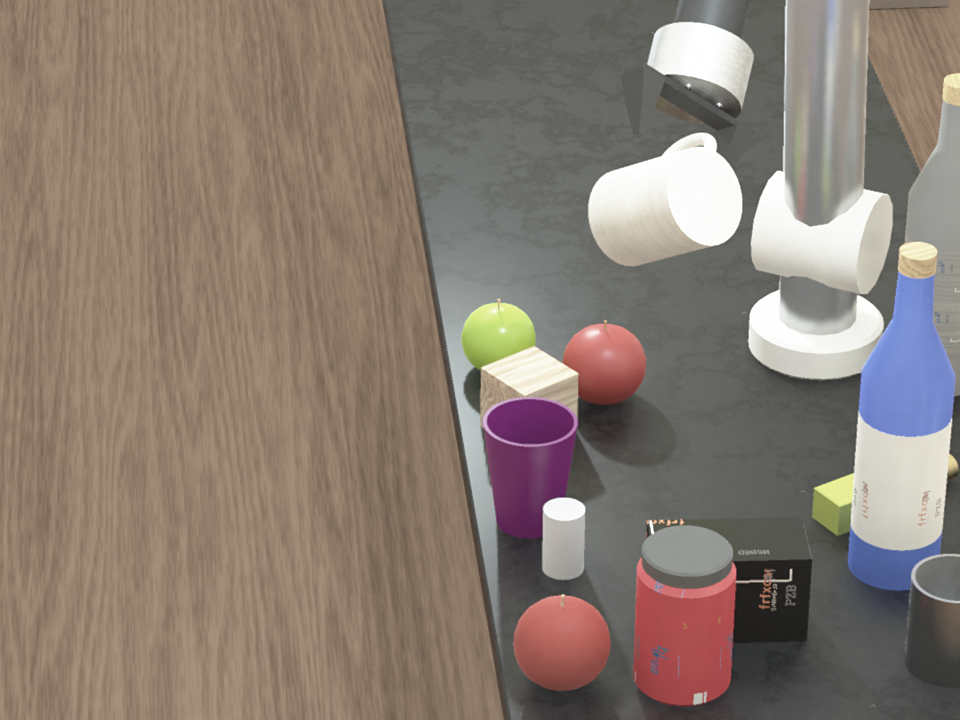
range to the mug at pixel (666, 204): 2.6 meters
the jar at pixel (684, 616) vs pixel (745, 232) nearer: the jar at pixel (684, 616)
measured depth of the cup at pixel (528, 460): 2.9 meters
